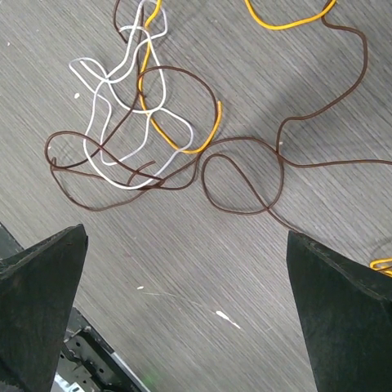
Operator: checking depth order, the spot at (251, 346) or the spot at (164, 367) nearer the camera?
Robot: The spot at (251, 346), by the look of it.
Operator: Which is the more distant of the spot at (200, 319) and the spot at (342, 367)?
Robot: The spot at (200, 319) is further.
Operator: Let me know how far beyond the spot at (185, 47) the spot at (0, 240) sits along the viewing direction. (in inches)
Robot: It's 6.0 inches deeper.
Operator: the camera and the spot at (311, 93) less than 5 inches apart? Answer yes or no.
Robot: no
